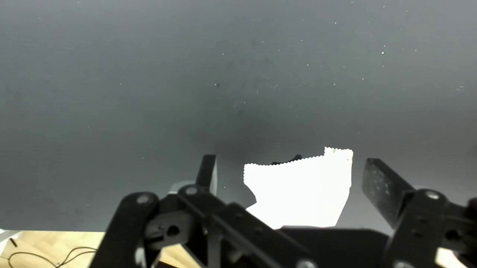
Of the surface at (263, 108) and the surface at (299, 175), the surface at (263, 108) is lower.
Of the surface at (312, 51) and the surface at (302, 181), the surface at (312, 51) is lower.
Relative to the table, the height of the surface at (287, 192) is 23.2 centimeters.
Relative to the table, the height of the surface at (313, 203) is 23.3 centimeters.
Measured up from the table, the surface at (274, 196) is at 23.3 centimeters.
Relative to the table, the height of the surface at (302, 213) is 23.4 centimeters.
